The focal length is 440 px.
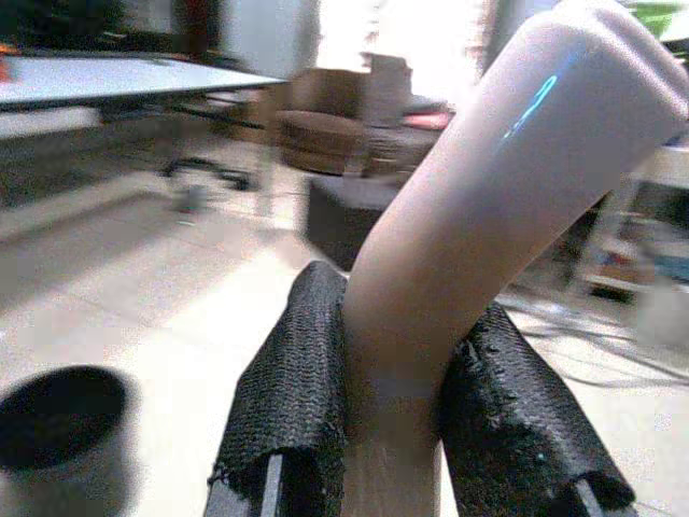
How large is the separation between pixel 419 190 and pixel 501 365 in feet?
0.093

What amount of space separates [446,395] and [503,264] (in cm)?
2.2

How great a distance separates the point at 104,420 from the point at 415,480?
0.943 metres

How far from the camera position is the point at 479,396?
58 millimetres

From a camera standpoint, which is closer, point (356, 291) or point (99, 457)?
point (356, 291)

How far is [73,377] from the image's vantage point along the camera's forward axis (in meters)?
0.821

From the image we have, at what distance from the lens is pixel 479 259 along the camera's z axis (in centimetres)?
6.2

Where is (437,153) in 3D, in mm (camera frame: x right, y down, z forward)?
(15, -16, 69)

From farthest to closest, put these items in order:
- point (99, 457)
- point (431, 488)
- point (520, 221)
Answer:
point (99, 457), point (431, 488), point (520, 221)

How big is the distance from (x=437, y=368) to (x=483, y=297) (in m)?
0.013

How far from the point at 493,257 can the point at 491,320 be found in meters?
0.018

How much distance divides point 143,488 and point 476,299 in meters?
1.012

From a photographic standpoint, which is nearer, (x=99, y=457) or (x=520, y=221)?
(x=520, y=221)

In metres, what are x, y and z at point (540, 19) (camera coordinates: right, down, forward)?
(0.029, -0.034, 0.063)

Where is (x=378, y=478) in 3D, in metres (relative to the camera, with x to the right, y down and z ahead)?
(0.007, 0.041, 0.080)

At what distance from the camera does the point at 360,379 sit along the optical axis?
7.5cm

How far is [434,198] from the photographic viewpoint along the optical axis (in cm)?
6.4

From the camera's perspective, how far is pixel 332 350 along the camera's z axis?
0.065 m

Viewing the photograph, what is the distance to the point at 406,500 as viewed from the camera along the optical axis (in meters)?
0.084

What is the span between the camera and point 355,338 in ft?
0.241

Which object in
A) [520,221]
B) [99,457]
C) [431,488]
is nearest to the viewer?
[520,221]

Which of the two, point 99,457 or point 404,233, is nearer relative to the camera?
point 404,233

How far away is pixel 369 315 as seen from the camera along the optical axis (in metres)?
0.071
